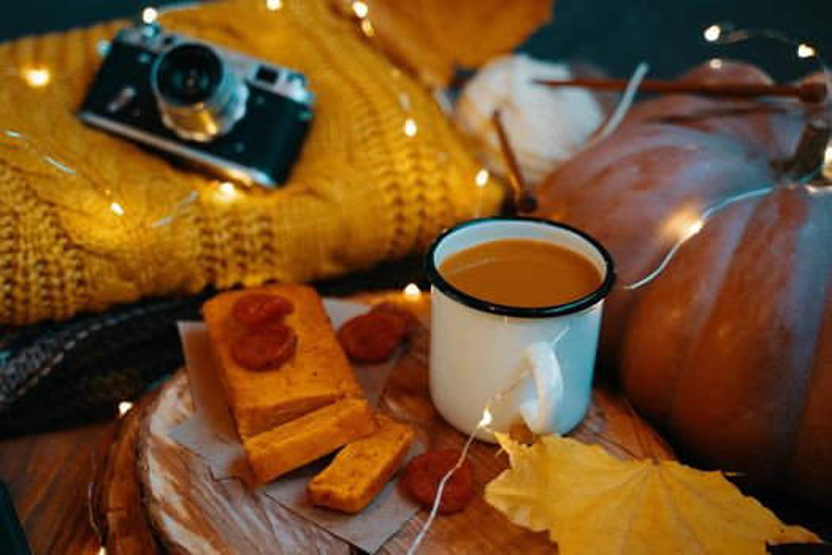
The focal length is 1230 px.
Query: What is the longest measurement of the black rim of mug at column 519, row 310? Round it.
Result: 8 cm
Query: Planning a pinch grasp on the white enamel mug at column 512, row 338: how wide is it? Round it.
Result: 8 cm
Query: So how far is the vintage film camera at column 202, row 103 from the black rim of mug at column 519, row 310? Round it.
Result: 26 cm
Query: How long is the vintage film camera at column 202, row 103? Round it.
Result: 13 cm
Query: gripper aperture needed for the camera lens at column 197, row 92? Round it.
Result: 5 cm
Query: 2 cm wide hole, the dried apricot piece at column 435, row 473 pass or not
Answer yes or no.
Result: no
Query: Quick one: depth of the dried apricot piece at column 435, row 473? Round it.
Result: 56 cm
